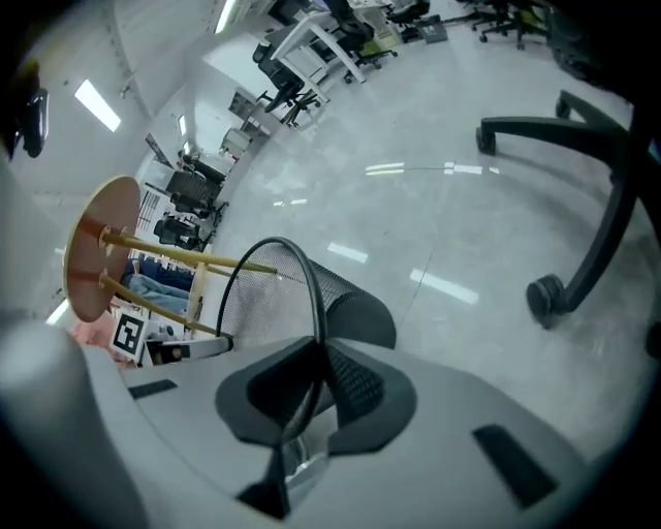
How much further from the camera does the surface at [347, 174] appear to be than the surface at [408, 296] (m)? Leave out the unit.
Answer:
0.252
The surface at [282, 229] vs the surface at [455, 350]: is the first one nearer the camera? Answer yes or no.
Answer:
No
What's the camera's distance to the surface at [370, 125] (m)? Leave out the unit.
Answer:
0.558
how far the surface at [399, 178] from the surface at [347, 174]
In m, please. Leave out the unit.
Answer:
0.226
From the camera's point of view, is the surface at [399, 178] or the surface at [227, 133] farther away?
Answer:
surface at [227, 133]
Calculate the distance from the surface at [455, 350] to the surface at [282, 229]. In m, please. Leave out the unit.
Answer:
0.767
In three-dimensional space, how far apart are the surface at [408, 296] and the surface at [370, 125] (m)? Leave out the unit.
Answer:
0.750
